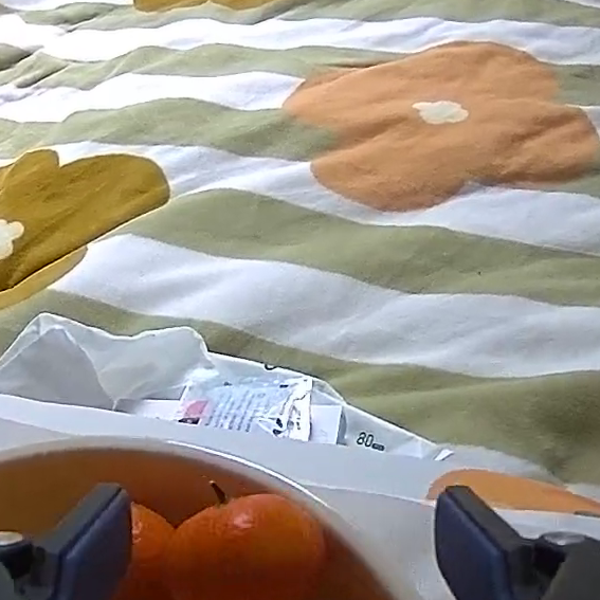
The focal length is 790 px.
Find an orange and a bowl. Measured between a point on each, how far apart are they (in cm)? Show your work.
Orange: pixel (247, 560), depth ≈ 17.9 cm
Bowl: pixel (23, 488), depth ≈ 22.5 cm
Gap in the image plane ≈ 6.9 cm
Depth gap = 22.5 - 17.9 = 4.6 cm
Total distance = sqrt(gap in the image plane^2 + depth gap^2) = sqrt(6.9^2 + 4.6^2) = 8.3 cm
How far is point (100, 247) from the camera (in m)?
0.627
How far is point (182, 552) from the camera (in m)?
0.185
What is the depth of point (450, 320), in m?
0.539
